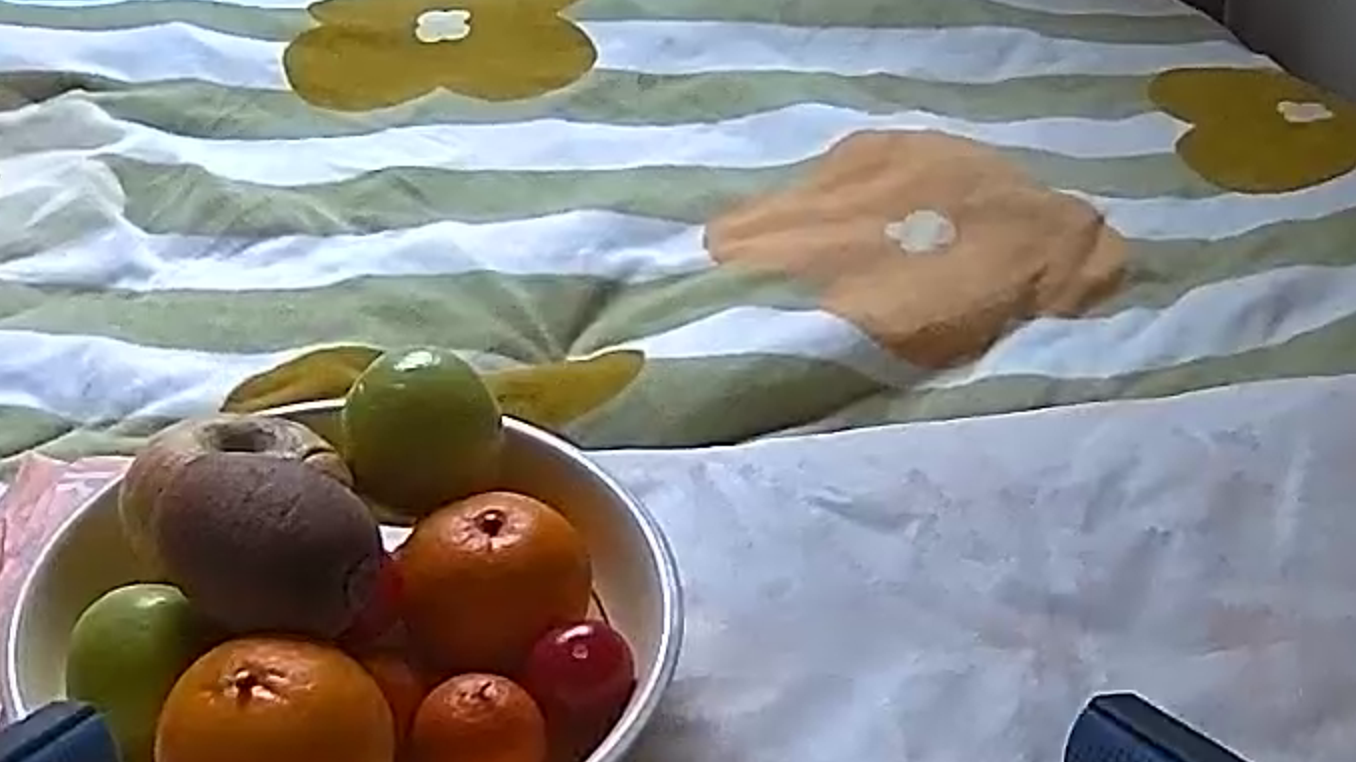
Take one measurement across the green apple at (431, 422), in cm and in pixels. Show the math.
Real span ≈ 5.0 cm
Edge pixels: (346, 457), (494, 397)
Span in the image = √((494 − 346)² + (457 − 397)²) = 160 px
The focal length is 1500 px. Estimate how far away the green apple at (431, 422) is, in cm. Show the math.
Depth = focal length × real span ÷ span in the image = 1500 × 5.0 ÷ 160 = 46.9 cm
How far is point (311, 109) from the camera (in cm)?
116.6
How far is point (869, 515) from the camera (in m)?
0.504
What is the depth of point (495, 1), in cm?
128.9
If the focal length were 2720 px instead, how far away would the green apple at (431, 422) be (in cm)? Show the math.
Depth = focal length × real span ÷ span in the image = 2720 × 5.0 ÷ 160 = 85.0 cm
